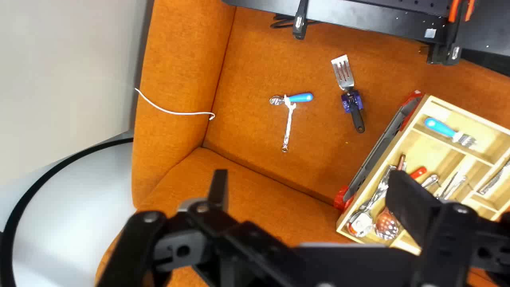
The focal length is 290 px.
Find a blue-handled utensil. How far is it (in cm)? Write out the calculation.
Location: (440, 127)
Edges: (424, 121), (474, 145)
Size in the image = √((474 - 424)² + (145 - 121)²) = 55 px
True size ≈ 13.4 cm
Distance = focal length × true size / size in the image = 290 × 13.4 / 55 = 70.7 cm
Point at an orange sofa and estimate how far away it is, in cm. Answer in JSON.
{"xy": [247, 67], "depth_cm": 92.5}
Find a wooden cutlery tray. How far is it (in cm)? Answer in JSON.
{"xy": [430, 149], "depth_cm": 76.2}
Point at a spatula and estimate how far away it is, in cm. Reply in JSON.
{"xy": [347, 85], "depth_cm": 86.0}
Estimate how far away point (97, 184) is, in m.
1.137
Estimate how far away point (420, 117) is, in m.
0.728
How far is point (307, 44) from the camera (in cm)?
85.7
